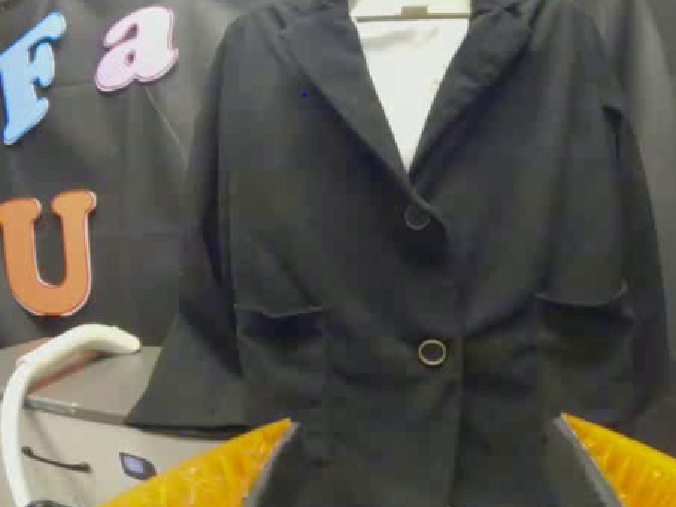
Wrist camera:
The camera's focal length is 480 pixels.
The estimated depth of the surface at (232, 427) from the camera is 15.2 in.
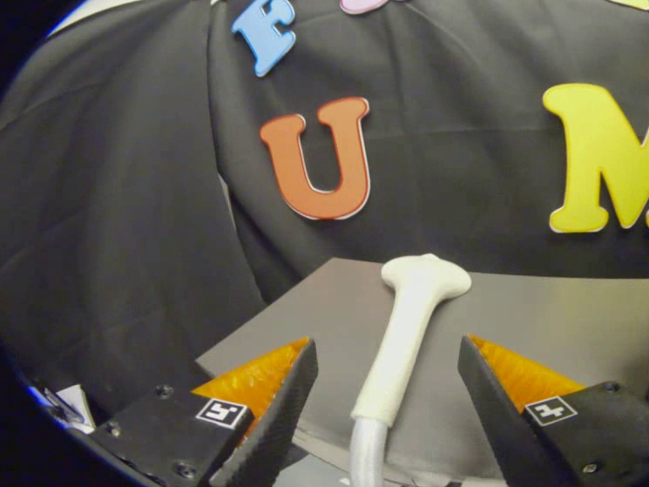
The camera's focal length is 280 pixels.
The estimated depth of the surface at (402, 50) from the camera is 14.8 in.
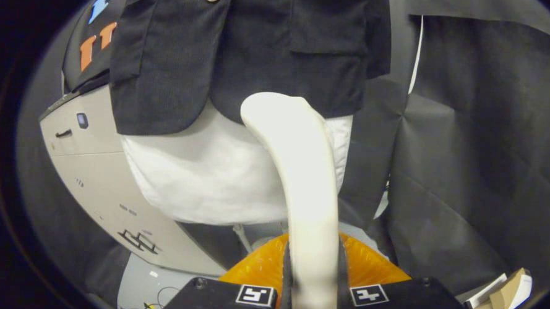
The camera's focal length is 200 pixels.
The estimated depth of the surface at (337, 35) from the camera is 7.1 in.
